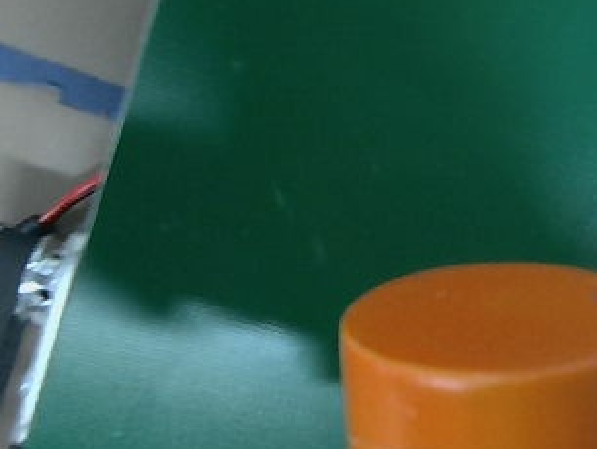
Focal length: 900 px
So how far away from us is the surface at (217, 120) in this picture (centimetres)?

18.3 centimetres

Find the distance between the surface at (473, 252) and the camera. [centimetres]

18.8 centimetres

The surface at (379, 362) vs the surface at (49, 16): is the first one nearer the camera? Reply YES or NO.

YES

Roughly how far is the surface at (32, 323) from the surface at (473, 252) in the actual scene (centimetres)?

10.6 centimetres

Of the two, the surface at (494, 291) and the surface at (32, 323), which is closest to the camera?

the surface at (494, 291)

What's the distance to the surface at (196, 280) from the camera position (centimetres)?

19.1 centimetres

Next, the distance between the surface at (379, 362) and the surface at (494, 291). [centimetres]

2.7 centimetres

